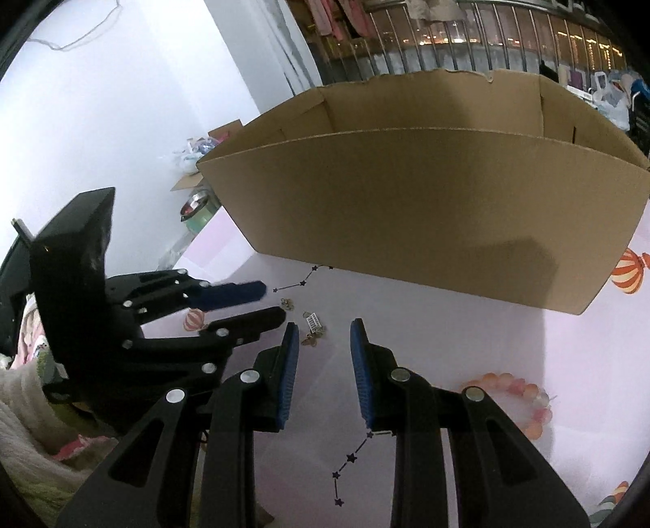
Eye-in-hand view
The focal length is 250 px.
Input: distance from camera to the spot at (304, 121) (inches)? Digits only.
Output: 10.6
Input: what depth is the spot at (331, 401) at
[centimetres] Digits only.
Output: 13.3
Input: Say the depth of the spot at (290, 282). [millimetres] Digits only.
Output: 209
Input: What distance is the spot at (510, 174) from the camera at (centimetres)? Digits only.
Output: 7.1
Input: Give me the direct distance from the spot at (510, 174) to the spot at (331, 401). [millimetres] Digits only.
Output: 147
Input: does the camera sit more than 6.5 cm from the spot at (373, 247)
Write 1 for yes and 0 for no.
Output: 1
